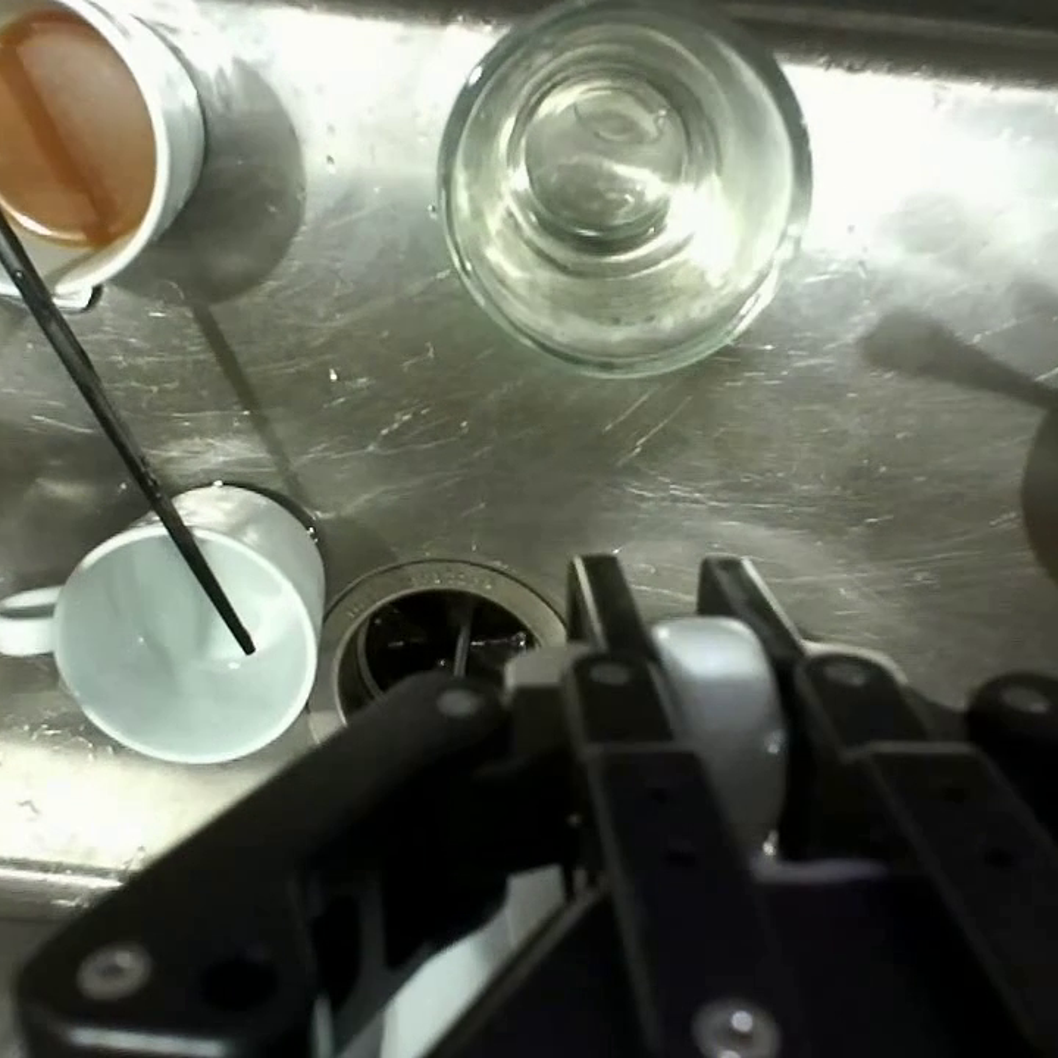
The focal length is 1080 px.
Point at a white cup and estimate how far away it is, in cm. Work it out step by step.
Location: (185, 700)
Opposite edges: (118, 534), (248, 753)
Size in the image = √((248 − 118)² + (753 − 534)²) = 255 px
Real size ≈ 8.8 cm
Distance from the camera = focal length × real size ÷ size in the image = 1080 × 8.8 ÷ 255 = 37.3 cm
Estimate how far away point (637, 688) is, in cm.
12.0
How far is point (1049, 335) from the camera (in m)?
0.375
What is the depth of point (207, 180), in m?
0.371
